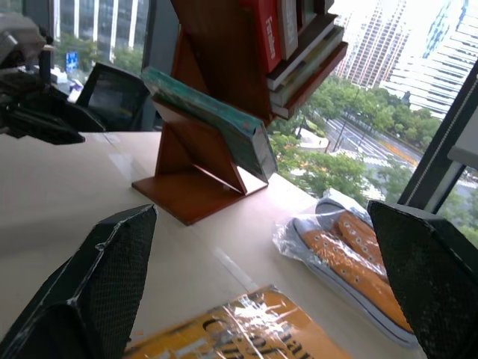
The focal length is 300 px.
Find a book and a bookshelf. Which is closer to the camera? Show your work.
Book: at (217, 120), depth: about 42.7 cm
Bookshelf: at (199, 167), depth: about 68.5 cm
Depths: 42.7 < 68.5
Closer to the camera: book
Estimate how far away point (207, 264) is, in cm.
42.7
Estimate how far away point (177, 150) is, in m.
0.620
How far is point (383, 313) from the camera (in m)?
0.388
